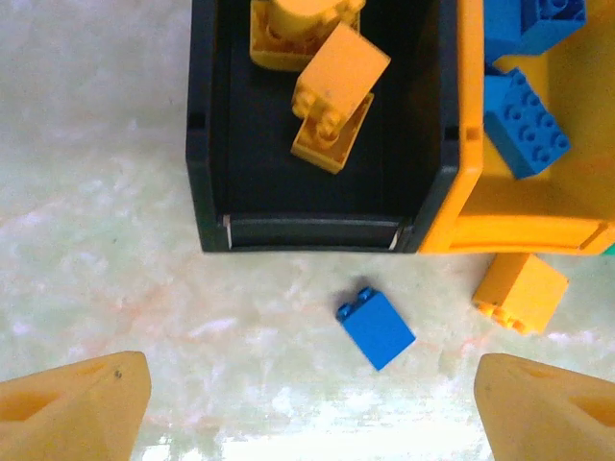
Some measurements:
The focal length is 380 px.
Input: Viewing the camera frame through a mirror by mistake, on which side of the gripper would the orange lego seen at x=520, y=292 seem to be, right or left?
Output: left
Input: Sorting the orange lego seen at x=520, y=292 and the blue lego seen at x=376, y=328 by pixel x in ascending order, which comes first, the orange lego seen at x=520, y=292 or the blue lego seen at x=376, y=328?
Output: the blue lego
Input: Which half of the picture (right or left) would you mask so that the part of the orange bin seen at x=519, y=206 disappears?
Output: right
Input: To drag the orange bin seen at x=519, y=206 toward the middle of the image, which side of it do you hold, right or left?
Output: left
